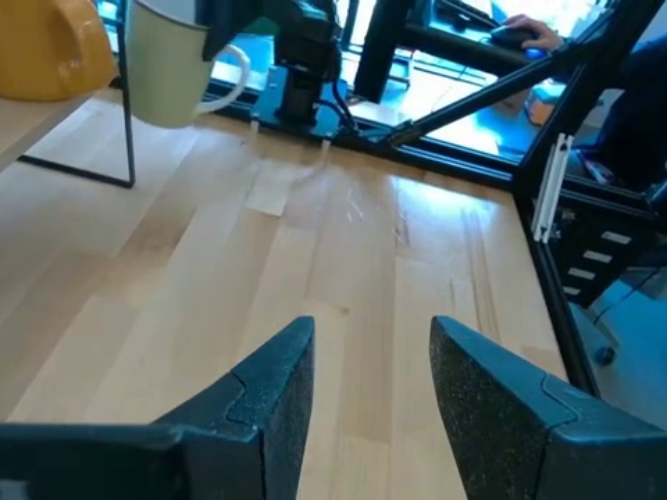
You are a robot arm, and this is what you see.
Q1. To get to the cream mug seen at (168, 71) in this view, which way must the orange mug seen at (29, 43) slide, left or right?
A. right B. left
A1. A

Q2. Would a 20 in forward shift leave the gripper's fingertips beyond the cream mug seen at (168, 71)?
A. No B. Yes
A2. B

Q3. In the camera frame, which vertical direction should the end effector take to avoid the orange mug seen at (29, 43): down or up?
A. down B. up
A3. A

